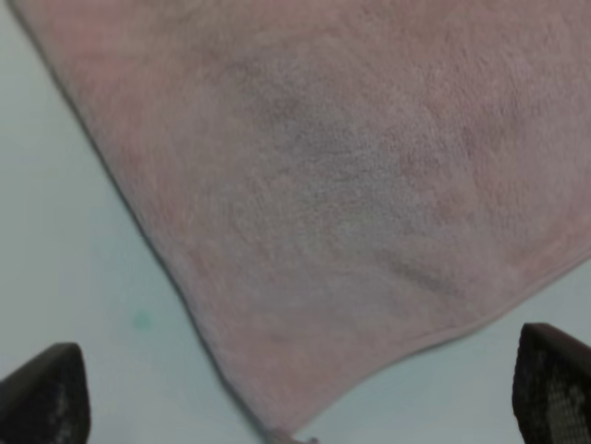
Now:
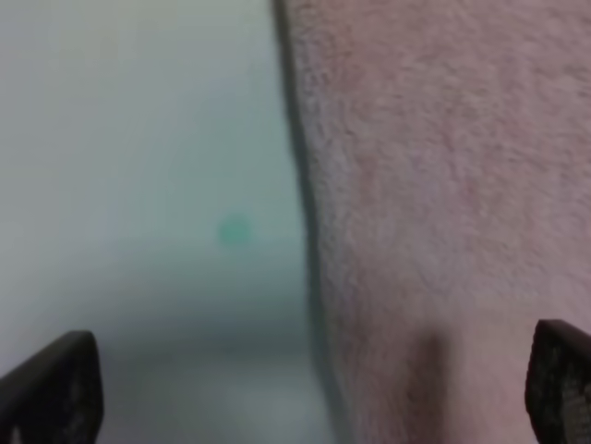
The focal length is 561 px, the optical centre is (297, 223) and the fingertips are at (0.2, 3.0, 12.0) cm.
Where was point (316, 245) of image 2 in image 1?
[189, 309]
